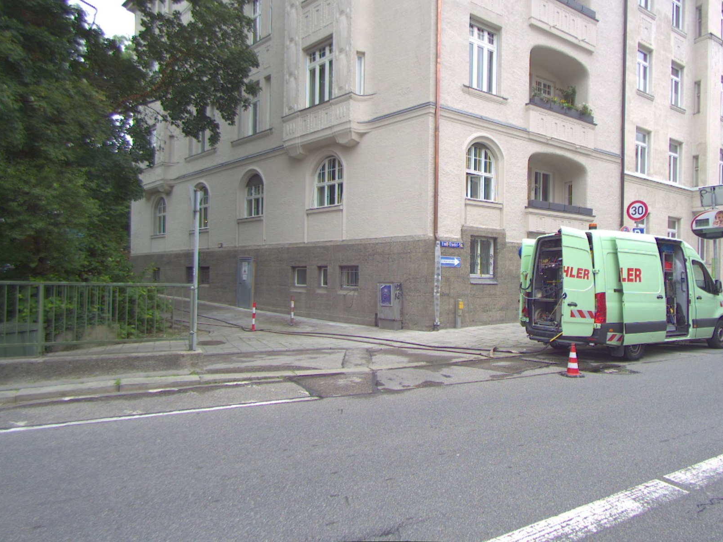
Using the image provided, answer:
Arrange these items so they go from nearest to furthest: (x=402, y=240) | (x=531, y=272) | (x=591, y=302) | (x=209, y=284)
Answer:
(x=591, y=302)
(x=531, y=272)
(x=402, y=240)
(x=209, y=284)

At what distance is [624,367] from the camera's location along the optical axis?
7.59 metres

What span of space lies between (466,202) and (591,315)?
671 centimetres

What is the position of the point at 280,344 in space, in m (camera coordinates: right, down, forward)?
(-1.88, 1.68, 10.65)

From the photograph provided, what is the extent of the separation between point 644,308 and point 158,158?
24.7 m

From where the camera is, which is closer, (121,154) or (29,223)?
(29,223)

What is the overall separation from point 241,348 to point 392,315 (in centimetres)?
496

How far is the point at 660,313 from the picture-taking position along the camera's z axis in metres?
9.52

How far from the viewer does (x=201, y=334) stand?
42.8ft

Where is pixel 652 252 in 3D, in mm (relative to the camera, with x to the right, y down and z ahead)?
(6220, -376, 9114)

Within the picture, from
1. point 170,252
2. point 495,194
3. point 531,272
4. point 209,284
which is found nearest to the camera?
point 531,272

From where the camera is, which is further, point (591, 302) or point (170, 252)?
point (170, 252)

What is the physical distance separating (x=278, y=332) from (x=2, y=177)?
708 centimetres

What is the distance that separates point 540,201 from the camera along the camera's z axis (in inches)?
617

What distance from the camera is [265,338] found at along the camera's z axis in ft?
38.6

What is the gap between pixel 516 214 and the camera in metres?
15.4

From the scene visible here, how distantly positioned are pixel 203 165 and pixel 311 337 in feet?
48.7

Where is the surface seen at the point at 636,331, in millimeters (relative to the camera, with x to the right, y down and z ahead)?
(5531, 1167, 8562)

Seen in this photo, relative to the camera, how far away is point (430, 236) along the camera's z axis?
44.2ft

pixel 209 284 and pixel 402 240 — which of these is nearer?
pixel 402 240

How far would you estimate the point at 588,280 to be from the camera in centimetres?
826

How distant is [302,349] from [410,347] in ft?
7.93

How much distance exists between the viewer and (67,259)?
12697 millimetres
